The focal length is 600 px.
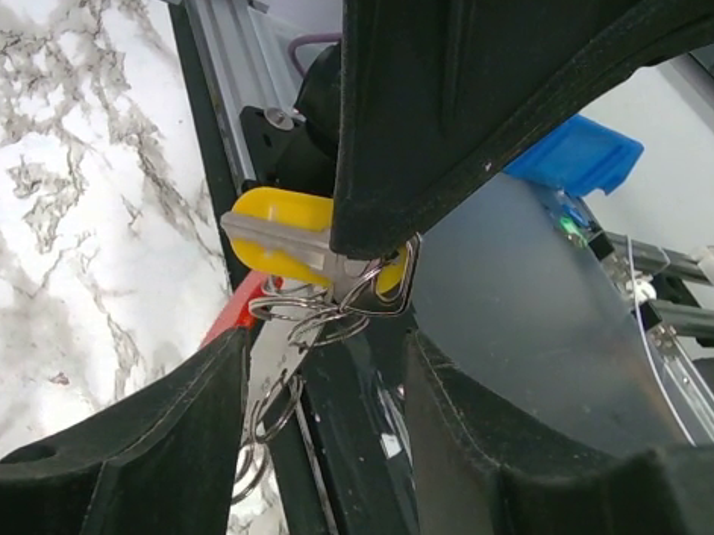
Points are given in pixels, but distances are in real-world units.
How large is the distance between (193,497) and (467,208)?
0.597m

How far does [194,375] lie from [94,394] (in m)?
0.220

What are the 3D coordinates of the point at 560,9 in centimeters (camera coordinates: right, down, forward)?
(4.1, -5.2, 11.9)

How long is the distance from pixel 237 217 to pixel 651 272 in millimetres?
817

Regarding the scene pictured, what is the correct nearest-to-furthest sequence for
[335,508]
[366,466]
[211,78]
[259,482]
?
[259,482] → [335,508] → [366,466] → [211,78]

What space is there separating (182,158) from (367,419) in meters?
0.237

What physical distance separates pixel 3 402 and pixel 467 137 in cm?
25.3

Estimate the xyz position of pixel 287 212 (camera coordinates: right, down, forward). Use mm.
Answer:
(-17, -14, 148)

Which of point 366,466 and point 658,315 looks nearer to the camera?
point 366,466

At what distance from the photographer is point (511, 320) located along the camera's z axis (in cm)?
56.8

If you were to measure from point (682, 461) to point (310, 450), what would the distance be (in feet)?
1.119

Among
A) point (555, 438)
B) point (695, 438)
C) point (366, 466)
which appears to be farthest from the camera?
point (695, 438)

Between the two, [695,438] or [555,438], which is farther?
[695,438]

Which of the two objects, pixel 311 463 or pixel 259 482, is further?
pixel 311 463

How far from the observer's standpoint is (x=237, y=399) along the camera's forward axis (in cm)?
12.5

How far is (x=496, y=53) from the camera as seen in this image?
0.123m

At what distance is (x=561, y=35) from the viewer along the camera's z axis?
11.9 cm

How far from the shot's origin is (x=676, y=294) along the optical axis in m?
0.864

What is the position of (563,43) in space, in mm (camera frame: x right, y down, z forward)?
(42, -45, 119)

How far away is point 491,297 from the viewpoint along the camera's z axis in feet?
1.882

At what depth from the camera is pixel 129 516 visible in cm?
6.5

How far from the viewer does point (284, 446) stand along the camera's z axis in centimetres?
34.5

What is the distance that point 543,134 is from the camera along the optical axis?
0.443 feet
